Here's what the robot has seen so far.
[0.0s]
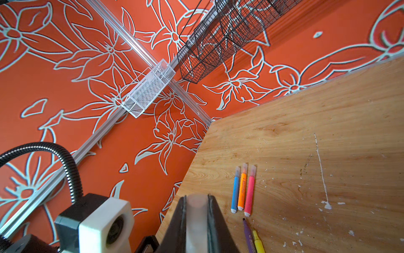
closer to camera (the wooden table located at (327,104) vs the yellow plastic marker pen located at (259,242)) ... yellow plastic marker pen
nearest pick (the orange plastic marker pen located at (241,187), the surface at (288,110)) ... orange plastic marker pen located at (241,187)
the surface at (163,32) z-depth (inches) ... 24.9
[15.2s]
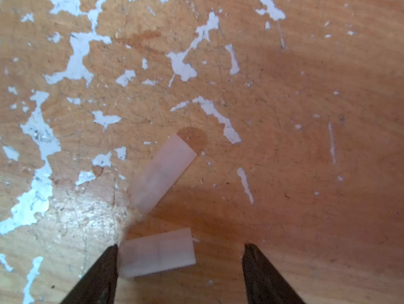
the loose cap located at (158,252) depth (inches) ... 3.7
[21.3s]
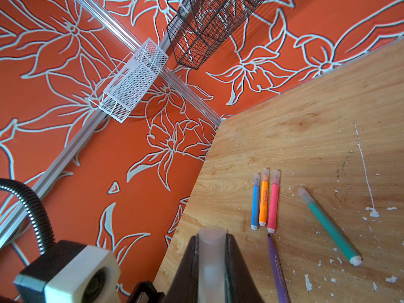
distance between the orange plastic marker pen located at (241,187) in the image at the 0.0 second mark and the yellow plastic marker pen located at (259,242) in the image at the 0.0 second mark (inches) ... 5.0
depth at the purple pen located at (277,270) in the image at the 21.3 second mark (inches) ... 11.5
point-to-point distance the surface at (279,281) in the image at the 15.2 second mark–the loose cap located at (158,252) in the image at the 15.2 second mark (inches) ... 2.0
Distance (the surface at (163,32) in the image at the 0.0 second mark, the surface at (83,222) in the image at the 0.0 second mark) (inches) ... 27.4
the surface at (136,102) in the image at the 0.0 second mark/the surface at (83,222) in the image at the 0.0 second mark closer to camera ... surface at (83,222) in the image at the 0.0 second mark
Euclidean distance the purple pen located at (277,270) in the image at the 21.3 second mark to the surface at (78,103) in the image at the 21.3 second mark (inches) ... 27.7
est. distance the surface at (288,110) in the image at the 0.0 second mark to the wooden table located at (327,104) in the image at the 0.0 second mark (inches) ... 4.2
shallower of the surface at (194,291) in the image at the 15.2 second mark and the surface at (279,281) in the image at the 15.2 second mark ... surface at (279,281) in the image at the 15.2 second mark
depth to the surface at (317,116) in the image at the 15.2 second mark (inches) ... 4.4
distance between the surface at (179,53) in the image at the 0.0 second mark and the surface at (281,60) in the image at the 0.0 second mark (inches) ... 16.0
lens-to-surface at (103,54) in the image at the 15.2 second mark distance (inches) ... 3.7
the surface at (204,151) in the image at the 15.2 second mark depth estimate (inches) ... 4.1
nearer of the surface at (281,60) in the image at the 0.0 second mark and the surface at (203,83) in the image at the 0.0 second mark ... surface at (281,60) in the image at the 0.0 second mark
